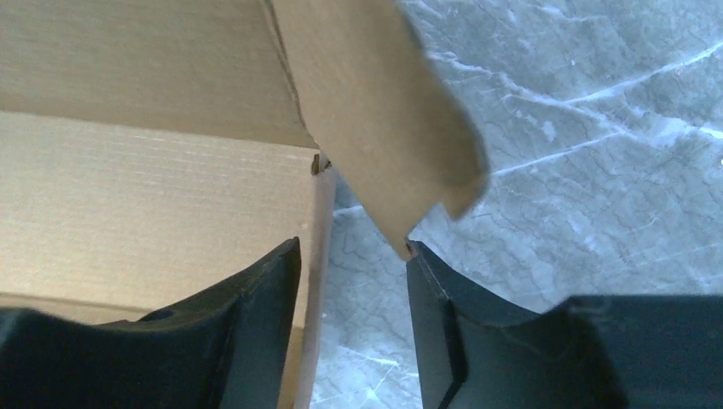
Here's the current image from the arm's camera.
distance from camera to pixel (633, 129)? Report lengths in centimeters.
That's 16.5 centimeters.
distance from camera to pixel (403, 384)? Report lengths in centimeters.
That's 19.0 centimeters.
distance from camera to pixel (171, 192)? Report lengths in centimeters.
That's 16.7 centimeters.
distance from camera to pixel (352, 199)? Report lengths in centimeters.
That's 17.1 centimeters.
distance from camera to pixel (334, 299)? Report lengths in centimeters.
That's 18.0 centimeters.
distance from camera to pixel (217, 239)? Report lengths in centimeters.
That's 17.0 centimeters.
